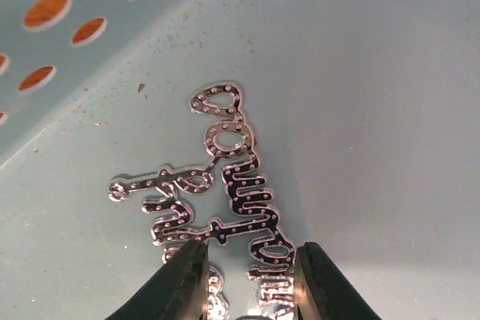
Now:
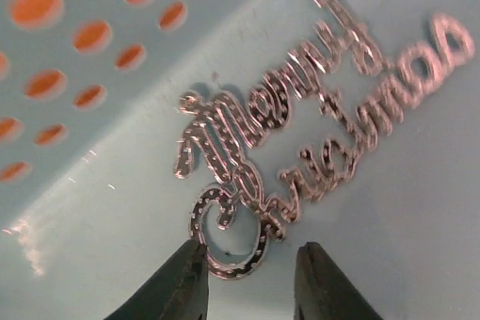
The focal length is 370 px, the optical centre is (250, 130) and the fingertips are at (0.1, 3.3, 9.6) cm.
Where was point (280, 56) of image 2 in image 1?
[218, 72]
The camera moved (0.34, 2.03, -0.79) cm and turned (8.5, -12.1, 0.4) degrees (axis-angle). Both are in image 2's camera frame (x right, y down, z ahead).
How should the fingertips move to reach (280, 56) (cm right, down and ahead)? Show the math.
Same point in image 1: (218, 72)
Lens distortion: small
Corrected for the turn = (218, 72) rotated by (-8.5, 12.1, -0.4) degrees = (296, 127)
Disparity in y = 127 - 56 = 71 px
Pixels from centre = 127 - 130 = -3 px
Depth = (focal length · move down - pixels from centre · move ahead) / disparity = (370 · 2.03 - (-3) · (-0.79)) / 71 = (751.1 - 2.37) / 71 = 748.73 / 71 = 10.5 cm
Right of the camera = (x - centre x) · depth / focal length = (280 - 250) · 10.5 / 370 = 0.9 cm
Down from the camera = (y - centre y) · depth / focal length = (56 - 130) · 10.5 / 370 = -2.1 cm
Offset = (right, down, depth) - fingertips = (0.9, -2.1, 10.5) - (0.1, 3.3, 9.6) = (0.8, -5.4, 0.9) cm
Between the fingers? no
